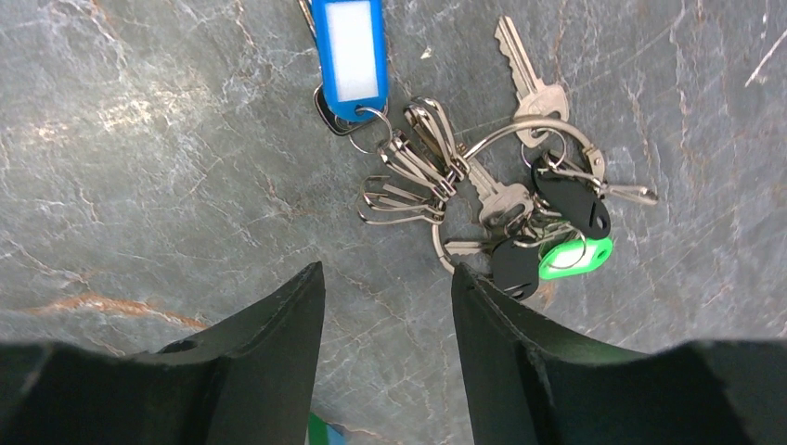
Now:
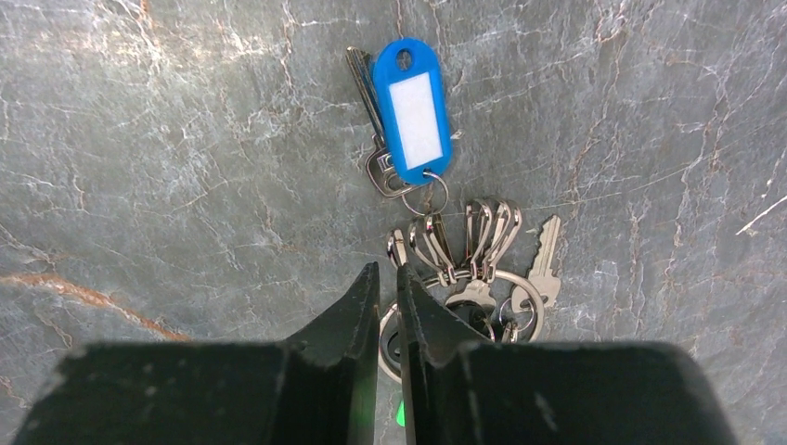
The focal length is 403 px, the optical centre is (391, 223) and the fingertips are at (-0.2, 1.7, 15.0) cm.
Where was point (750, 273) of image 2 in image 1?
[772, 125]
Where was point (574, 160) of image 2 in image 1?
[553, 49]
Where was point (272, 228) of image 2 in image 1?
[277, 195]
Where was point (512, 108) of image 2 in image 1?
[474, 9]
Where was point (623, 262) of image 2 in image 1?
[634, 146]
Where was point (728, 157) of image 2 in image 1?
[713, 2]
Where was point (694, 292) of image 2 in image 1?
[718, 160]
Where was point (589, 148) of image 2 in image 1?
[564, 32]
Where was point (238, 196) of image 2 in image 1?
[236, 170]
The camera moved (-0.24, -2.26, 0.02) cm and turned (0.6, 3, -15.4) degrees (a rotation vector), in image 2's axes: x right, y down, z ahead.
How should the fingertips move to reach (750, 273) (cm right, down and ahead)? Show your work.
Same point in image 1: (772, 125)
Lens distortion: small
With the camera's turn undone = (772, 125) rotated by (-0.6, -3, 15.4) degrees = (745, 231)
Disparity in y = 231 − 273 = -42 px
Pixels from centre = 231 − 223 = 8 px
Depth = (focal length × move down − pixels from centre × move ahead) ÷ disparity = (403 × (-2.26) − 8 × 0.02) ÷ (-42) = (-910.78 − 0.16) ÷ (-42) = -910.94 ÷ (-42) = 21.7 cm
Right of the camera ≈ 19.6 cm
Down from the camera ≈ 2.7 cm
Offset = (right, down, depth) − fingertips = (19.6, 2.7, 21.7) − (-0.2, 1.7, 15.0) = (19.8, 1.0, 6.7) cm
Between the fingers? no
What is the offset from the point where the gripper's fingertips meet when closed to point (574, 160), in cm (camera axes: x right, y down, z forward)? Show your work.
Same point in image 1: (553, 49)
Lens distortion: small
With the camera's turn undone = (553, 49) rotated by (-0.6, -3, 15.4) degrees = (567, 103)
Disparity in y = 103 − 160 = -57 px
Pixels from centre = 103 − 223 = -120 px
Depth = (focal length × move down − pixels from centre × move ahead) ÷ disparity = (403 × (-2.26) − (-120) × 0.02) ÷ (-57) = (-910.78 − (-2.4)) ÷ (-57) = -908.38 ÷ (-57) = 15.9 cm
Right of the camera = (x − centre x) × depth ÷ focal length = (574 − 391) × 15.9 ÷ 403 = 7.2 cm
Down from the camera = (y − centre y) × depth ÷ focal length = (160 − 223) × 15.9 ÷ 403 = -2.5 cm
Offset = (right, down, depth) − fingertips = (7.2, -2.5, 15.9) − (-0.2, 1.7, 15.0) = (7.4, -4.2, 0.9) cm
Between the fingers? no
